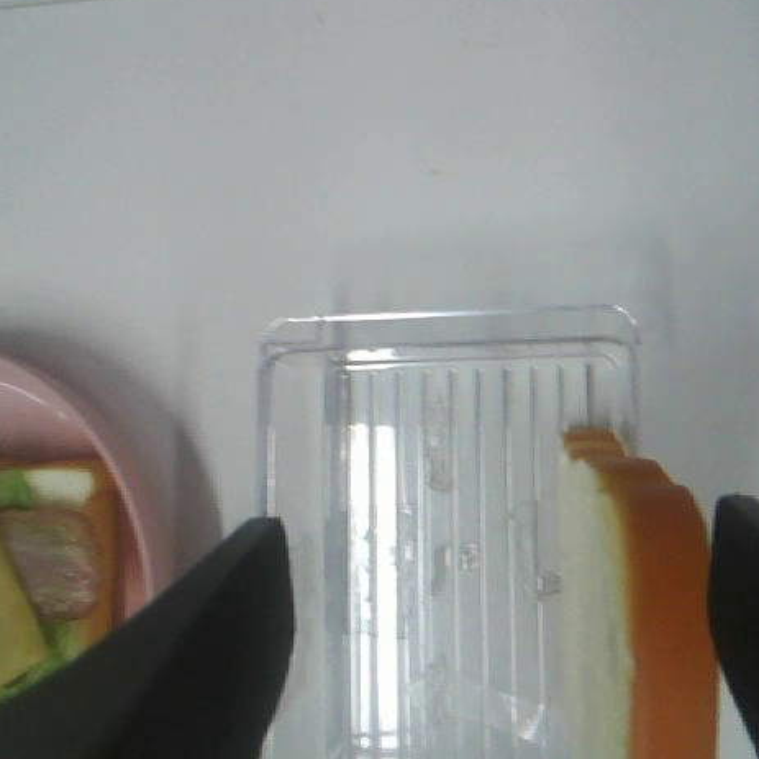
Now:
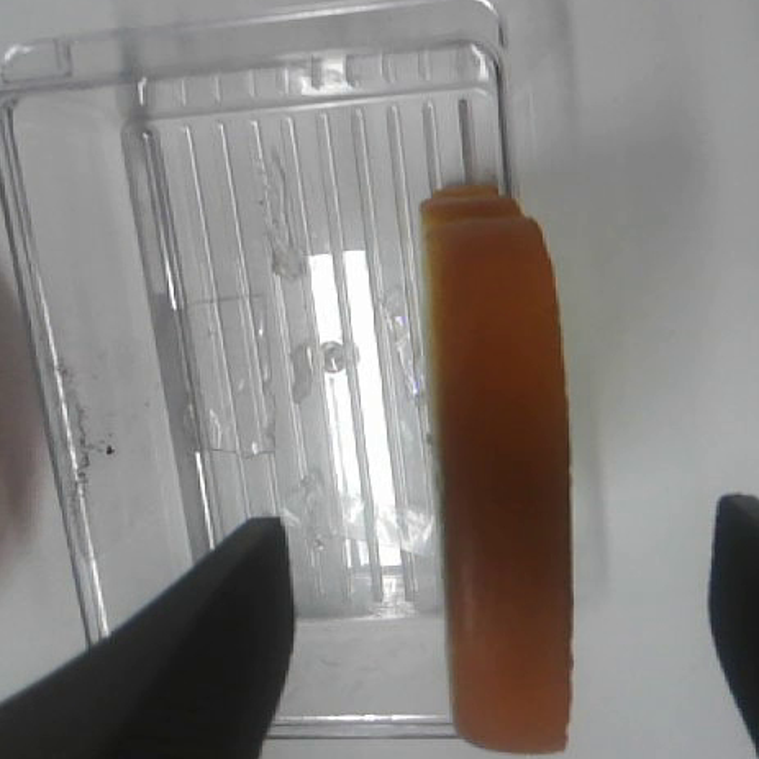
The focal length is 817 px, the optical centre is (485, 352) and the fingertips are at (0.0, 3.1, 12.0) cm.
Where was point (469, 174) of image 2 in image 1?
[589, 418]
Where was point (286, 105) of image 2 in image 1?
[452, 360]
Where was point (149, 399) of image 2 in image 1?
[315, 585]
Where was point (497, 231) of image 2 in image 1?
[662, 495]
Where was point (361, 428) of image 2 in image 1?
[485, 622]
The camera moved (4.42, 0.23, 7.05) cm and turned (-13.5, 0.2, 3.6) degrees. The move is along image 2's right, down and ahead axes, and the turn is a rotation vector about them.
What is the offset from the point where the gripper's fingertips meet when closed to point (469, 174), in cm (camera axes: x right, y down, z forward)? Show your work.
Match in image 1: (589, 418)
Lens distortion: small
Corrected for the turn = (589, 418) rotated by (13.5, -0.2, -3.6) degrees = (585, 218)
Shift in x = 585 − 469 = 116 px
Pixels from centre = 585 − 485 = 100 px
Depth = (focal length × move right − pixels from centre × move ahead) ÷ shift = (817 × 4.42 − 100 × 7.05) ÷ 116 = (3611.14 − 705) ÷ 116 = 2906.14 ÷ 116 = 25.1 cm
Right of the camera = (x − centre x) × depth ÷ focal length = (469 − 485) × 25.1 ÷ 817 = -0.5 cm
Down from the camera = (y − centre y) × depth ÷ focal length = (174 − 352) × 25.1 ÷ 817 = -5.5 cm
From the fingertips = (right, down, depth) − fingertips = (-0.5, -5.5, 25.1) − (0.0, 3.1, 12.0) = (-0.5, -8.6, 13.1) cm
Is that point where the fingertips would close? no
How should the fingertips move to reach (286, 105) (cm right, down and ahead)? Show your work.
Match in image 1: (452, 360)
Lens distortion: small
Corrected for the turn = (452, 360) rotated by (13.5, -0.2, -3.6) degrees = (443, 167)
Shift in x = 443 − 286 = 157 px
Pixels from centre = 443 − 485 = -42 px
Depth = (focal length × move right − pixels from centre × move ahead) ÷ shift = (817 × 4.42 − (-42) × 7.05) ÷ 157 = (3611.14 − (-296.1)) ÷ 157 = 3907.24 ÷ 157 = 24.9 cm
Right of the camera = (x − centre x) × depth ÷ focal length = (286 − 485) × 24.9 ÷ 817 = -6.1 cm
Down from the camera = (y − centre y) × depth ÷ focal length = (105 − 352) × 24.9 ÷ 817 = -7.5 cm
From the fingertips = (right, down, depth) − fingertips = (-6.1, -7.5, 24.9) − (0.0, 3.1, 12.0) = (-6.1, -10.6, 12.9) cm
Is that point where the fingertips would close? no
